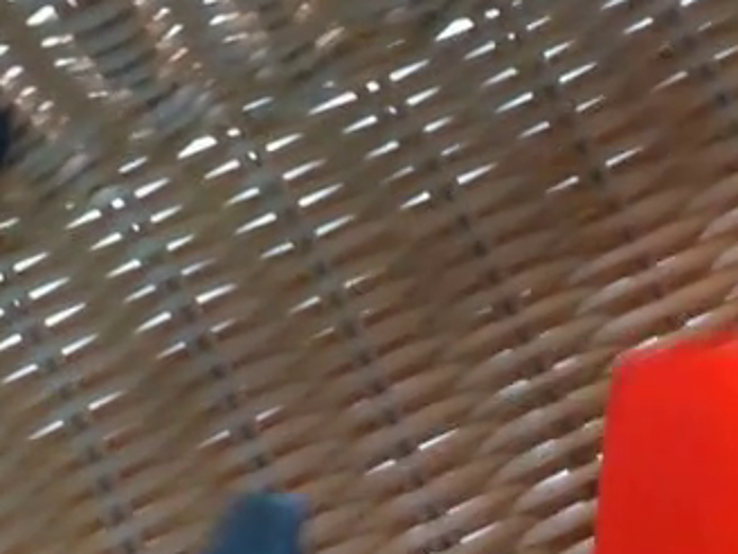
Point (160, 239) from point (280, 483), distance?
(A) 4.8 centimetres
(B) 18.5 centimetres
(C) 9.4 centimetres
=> (A)
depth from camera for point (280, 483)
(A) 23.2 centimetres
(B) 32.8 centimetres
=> (A)
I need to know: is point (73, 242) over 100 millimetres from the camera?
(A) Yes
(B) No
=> (A)
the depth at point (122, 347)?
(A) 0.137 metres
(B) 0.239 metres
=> (B)
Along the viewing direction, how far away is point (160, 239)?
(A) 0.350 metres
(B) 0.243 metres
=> (B)
